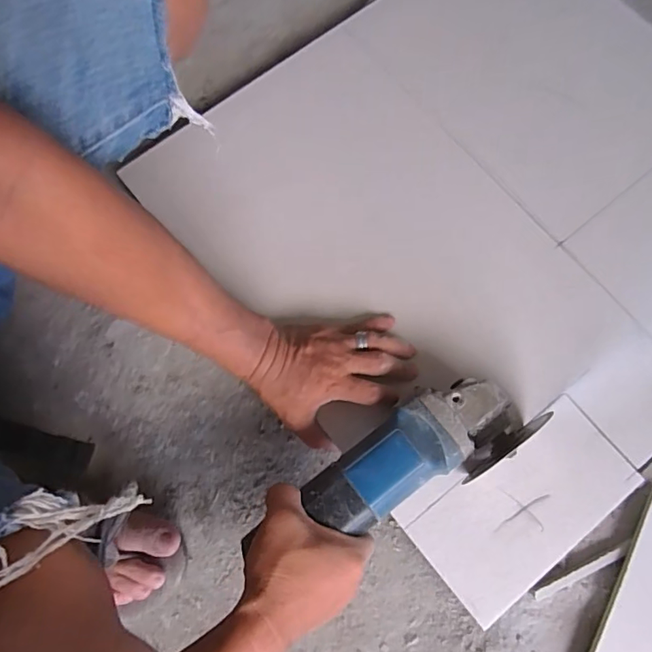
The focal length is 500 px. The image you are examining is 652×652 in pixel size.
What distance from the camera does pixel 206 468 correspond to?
1.694 feet

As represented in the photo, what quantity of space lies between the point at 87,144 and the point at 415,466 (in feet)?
1.085

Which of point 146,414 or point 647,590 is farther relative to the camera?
point 146,414

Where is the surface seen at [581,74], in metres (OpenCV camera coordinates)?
(0.293, -0.282, 0.564)

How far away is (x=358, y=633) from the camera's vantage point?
0.446m

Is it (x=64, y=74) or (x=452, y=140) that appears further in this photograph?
(x=452, y=140)

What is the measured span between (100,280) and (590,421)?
0.433 metres

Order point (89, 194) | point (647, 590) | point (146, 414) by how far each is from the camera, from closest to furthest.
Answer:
point (89, 194) < point (647, 590) < point (146, 414)

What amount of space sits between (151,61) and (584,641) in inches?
23.01

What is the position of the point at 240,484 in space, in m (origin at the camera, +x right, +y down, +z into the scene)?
(-0.083, 0.162, 0.505)

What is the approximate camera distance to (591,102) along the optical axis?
556mm

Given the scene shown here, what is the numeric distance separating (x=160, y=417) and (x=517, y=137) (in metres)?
0.490

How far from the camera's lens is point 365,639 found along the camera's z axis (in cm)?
44.3

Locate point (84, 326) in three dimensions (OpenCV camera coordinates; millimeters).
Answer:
(-258, 5, 578)

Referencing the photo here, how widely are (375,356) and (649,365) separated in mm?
273

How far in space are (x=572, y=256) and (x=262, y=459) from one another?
0.384 metres

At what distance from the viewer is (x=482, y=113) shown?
560 mm

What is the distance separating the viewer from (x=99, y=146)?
36.4cm

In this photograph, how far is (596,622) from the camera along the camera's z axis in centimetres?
42.1

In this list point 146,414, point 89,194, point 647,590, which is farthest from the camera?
point 146,414

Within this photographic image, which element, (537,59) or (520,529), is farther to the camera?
(537,59)

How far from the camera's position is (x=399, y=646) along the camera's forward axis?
440mm

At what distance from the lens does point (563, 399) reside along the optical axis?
462mm
